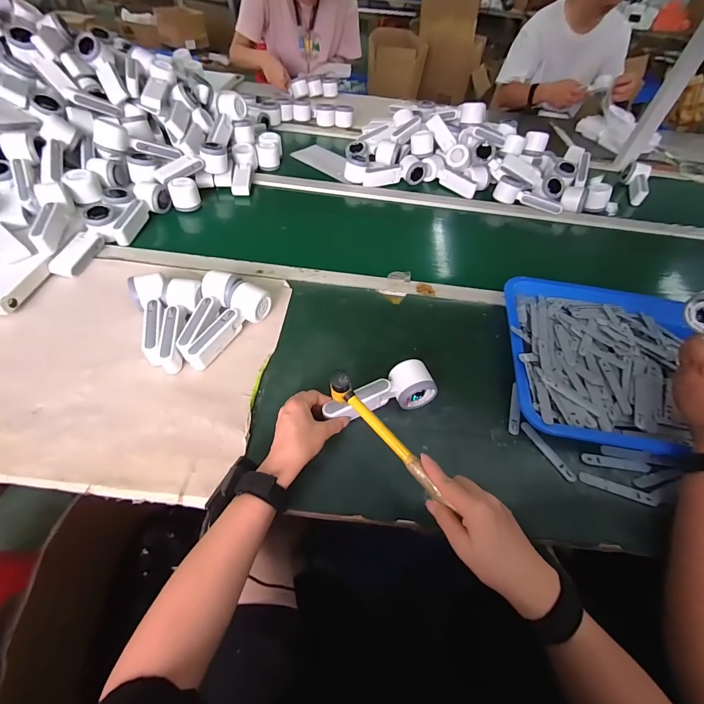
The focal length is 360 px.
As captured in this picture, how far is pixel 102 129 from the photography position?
734 mm

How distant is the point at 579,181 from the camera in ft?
3.066

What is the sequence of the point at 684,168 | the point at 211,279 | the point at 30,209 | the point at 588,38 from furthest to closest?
the point at 588,38, the point at 684,168, the point at 30,209, the point at 211,279

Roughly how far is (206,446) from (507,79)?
196.3 cm

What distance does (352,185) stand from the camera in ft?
3.026

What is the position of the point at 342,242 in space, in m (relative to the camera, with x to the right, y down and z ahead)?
(-0.035, -0.430, 1.400)

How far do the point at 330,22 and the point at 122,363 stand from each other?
63.82 inches

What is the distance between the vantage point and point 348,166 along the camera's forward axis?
0.922 metres

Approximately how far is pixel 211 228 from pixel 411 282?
523mm

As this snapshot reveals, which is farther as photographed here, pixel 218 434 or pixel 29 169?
pixel 29 169

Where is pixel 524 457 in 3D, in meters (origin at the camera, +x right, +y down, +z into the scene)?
(0.243, 0.149, 0.501)

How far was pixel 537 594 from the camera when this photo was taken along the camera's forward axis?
316 mm

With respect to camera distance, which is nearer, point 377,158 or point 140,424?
point 140,424

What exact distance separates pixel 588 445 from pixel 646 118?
3.676 feet

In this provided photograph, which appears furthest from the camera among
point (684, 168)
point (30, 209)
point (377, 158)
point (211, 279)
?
point (684, 168)

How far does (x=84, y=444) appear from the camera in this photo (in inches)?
18.11

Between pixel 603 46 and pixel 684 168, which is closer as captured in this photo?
pixel 684 168

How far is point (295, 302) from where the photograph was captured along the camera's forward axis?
2.127 ft

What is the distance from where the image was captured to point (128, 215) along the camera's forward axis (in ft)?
2.368

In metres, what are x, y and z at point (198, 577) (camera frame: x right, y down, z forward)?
(-0.139, 0.204, 0.322)

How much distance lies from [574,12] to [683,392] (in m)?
1.662

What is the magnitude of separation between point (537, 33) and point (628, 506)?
1843mm

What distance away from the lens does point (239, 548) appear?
352mm
